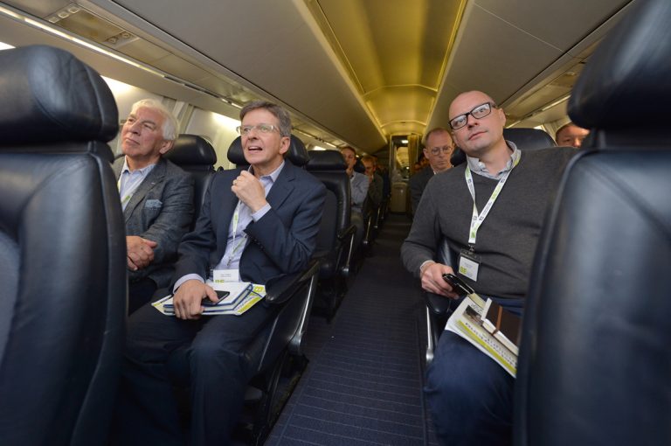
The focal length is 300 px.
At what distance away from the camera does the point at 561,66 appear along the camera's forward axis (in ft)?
10.0

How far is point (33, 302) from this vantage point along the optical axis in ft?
2.02

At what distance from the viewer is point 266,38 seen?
345 cm

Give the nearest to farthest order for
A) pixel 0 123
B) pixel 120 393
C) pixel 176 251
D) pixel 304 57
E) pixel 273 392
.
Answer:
pixel 0 123
pixel 120 393
pixel 273 392
pixel 176 251
pixel 304 57

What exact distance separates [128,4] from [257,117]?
150cm

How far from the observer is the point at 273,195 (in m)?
1.78

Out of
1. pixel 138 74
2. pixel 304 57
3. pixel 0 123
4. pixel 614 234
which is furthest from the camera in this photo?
pixel 304 57

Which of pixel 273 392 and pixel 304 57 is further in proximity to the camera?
pixel 304 57

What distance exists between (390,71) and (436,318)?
26.7 feet

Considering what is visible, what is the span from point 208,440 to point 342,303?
2439 mm

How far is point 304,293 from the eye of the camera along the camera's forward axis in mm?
1856

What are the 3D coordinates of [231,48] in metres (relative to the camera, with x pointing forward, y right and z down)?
(3.27, -1.13, -1.91)

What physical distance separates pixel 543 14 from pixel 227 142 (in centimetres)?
476

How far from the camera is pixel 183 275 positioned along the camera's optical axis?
158 centimetres

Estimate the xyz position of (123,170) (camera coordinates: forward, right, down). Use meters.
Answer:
(2.25, -1.59, -0.39)

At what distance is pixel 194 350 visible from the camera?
126 cm

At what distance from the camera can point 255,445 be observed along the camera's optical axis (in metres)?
1.56

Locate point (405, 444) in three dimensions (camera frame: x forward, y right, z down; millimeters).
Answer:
(1656, 389, 1225)

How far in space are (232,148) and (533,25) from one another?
3.01 metres

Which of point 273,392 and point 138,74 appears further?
point 138,74

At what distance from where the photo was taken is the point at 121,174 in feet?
7.38

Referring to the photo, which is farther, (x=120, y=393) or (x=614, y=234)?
(x=120, y=393)

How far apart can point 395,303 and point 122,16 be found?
3.71 meters
